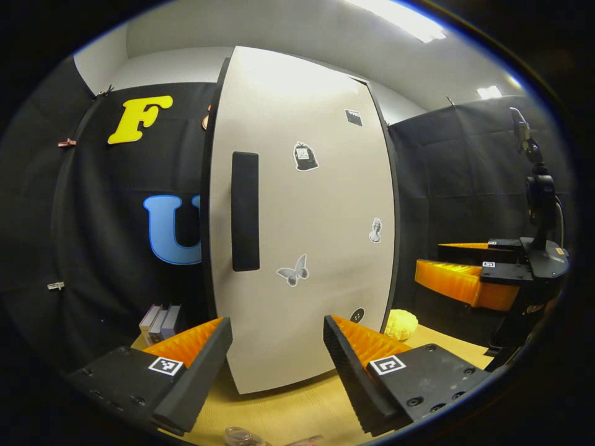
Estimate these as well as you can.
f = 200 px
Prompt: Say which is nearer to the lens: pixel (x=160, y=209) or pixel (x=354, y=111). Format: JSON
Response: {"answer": "pixel (x=354, y=111)"}

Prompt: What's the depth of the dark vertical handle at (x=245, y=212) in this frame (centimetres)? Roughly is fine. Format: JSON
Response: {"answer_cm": 29}

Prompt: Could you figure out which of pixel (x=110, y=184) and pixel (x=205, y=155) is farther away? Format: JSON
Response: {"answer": "pixel (x=110, y=184)"}

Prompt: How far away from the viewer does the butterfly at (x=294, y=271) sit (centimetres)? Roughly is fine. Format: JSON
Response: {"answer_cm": 32}

